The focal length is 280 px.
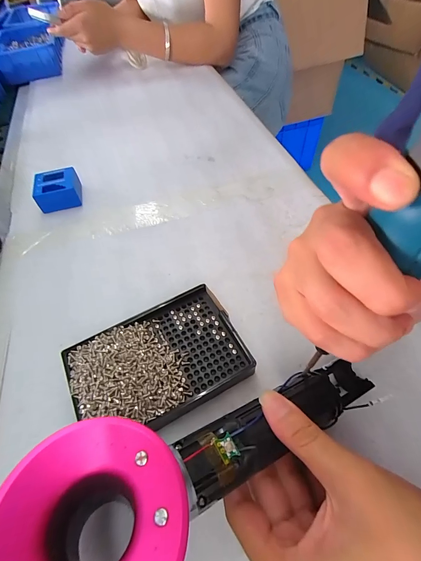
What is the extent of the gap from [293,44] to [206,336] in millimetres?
1083

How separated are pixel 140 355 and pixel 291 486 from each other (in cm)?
13.7

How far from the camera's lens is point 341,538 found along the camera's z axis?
128 mm

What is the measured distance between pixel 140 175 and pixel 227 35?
0.459 metres

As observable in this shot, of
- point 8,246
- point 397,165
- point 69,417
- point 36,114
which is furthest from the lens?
point 36,114

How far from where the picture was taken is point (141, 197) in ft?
1.221

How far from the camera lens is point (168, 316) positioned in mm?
259

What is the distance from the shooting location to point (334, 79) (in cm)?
106.6

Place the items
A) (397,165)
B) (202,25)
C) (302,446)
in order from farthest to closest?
(202,25), (302,446), (397,165)

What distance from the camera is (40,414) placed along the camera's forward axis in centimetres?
22.8

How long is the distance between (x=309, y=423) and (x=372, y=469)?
0.033 meters

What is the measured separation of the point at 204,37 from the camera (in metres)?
0.588

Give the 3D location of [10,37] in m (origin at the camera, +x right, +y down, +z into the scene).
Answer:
(-0.480, -0.581, 0.652)

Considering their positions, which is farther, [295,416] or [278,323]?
[278,323]

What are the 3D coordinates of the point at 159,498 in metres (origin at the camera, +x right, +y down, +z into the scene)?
(-0.022, 0.095, 0.121)

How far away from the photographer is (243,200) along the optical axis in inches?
14.27

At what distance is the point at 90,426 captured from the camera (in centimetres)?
13.4

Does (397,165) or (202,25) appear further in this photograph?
(202,25)

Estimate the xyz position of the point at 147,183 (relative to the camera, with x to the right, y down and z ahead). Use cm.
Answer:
(-8.7, -13.3, 38.2)

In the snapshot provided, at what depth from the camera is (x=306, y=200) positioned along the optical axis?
361 mm

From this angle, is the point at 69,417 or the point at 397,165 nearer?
the point at 397,165

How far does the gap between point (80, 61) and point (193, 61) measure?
25.9 cm

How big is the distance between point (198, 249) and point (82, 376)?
6.87 inches
